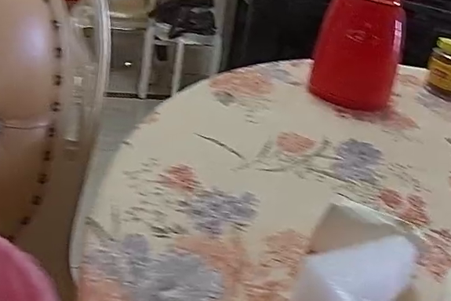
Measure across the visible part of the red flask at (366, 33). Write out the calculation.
True size: about 12.5 cm
Opposite edges: (322, 22), (402, 42)
Size in pixels = sqrt((402 - 322)^2 + (42 - 22)^2) = 82 px
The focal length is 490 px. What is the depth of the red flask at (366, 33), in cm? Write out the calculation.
Distance = focal length * true size / size in pixels = 490 * 12.5 / 82 = 74.7 cm
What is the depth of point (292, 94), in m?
0.733
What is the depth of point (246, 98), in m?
0.684
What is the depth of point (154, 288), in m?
0.324
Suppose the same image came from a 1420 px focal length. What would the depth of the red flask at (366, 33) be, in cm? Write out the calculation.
Distance = focal length * true size / size in pixels = 1420 * 12.5 / 82 = 216.5 cm
